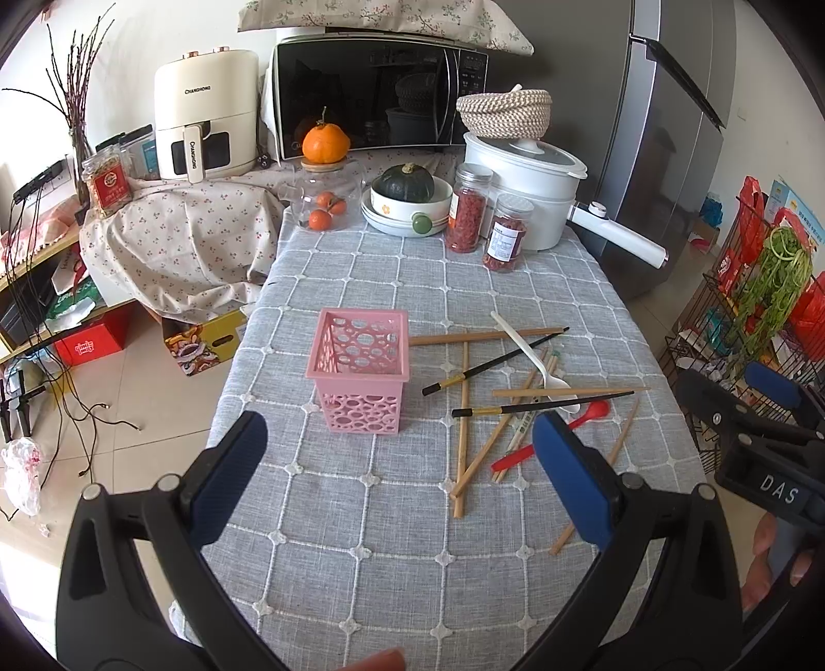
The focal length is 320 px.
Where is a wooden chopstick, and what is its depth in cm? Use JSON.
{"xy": [620, 441], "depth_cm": 28.0}
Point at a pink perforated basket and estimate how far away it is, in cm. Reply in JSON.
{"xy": [359, 357], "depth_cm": 31.5}
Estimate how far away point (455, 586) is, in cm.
19.2
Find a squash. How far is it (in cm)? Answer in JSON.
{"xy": [408, 182], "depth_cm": 50.5}
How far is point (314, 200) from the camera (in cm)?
52.2
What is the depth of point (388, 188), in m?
0.513
